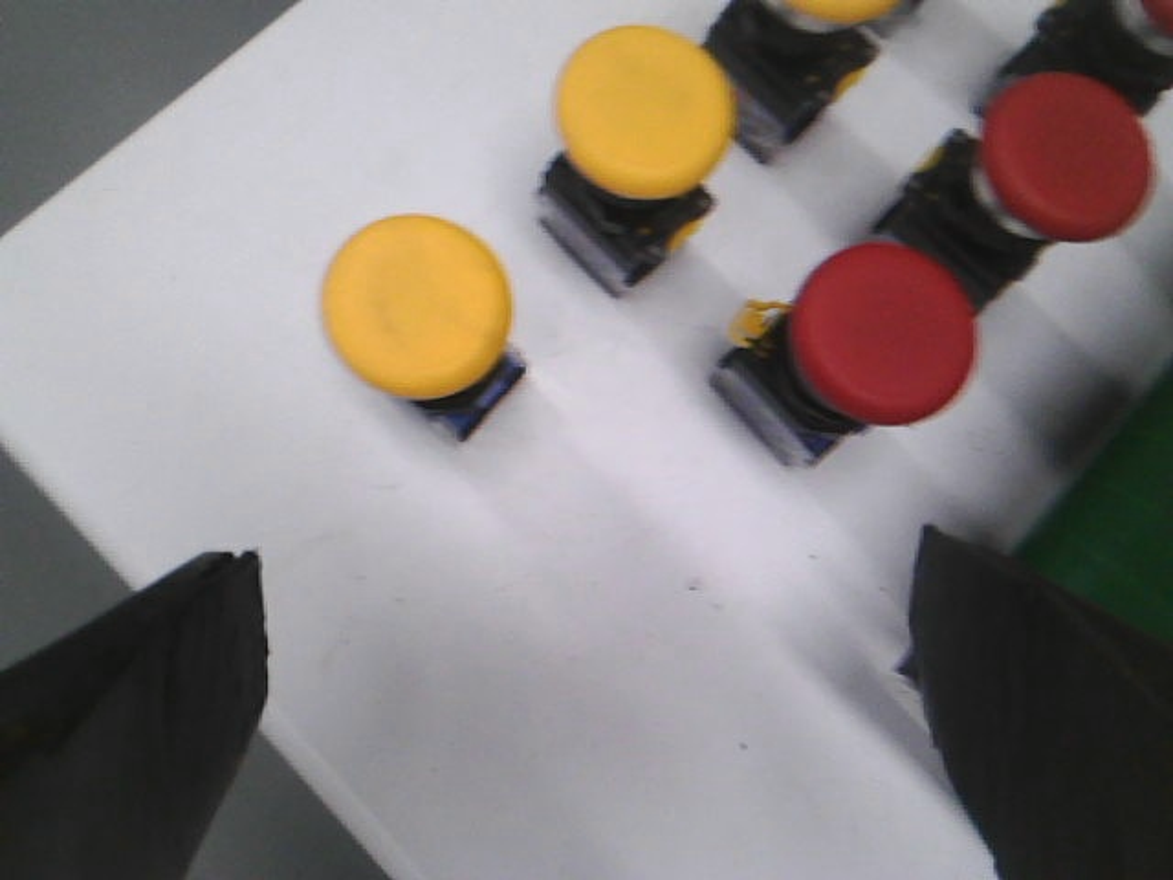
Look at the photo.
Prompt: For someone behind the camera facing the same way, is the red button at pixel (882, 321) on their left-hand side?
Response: No.

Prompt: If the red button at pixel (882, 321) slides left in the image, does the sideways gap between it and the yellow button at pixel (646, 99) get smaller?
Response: Yes.

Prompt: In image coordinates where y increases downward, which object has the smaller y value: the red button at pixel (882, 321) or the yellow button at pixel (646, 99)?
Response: The yellow button.

